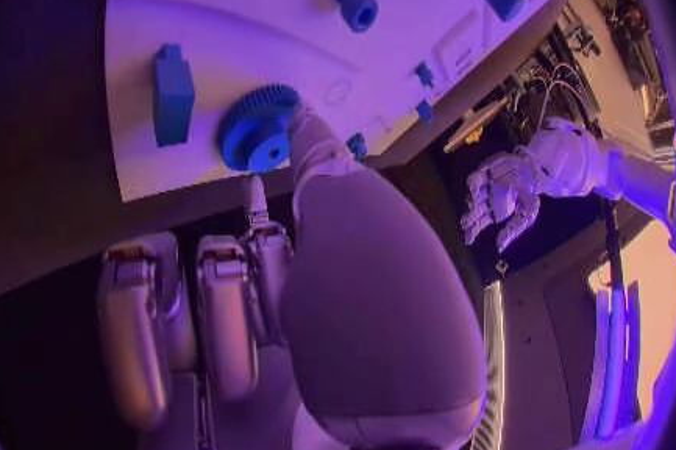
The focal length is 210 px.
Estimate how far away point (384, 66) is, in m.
0.147
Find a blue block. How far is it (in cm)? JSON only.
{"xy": [174, 86], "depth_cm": 5.7}
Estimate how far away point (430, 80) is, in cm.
17.1
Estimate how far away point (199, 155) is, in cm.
12.4
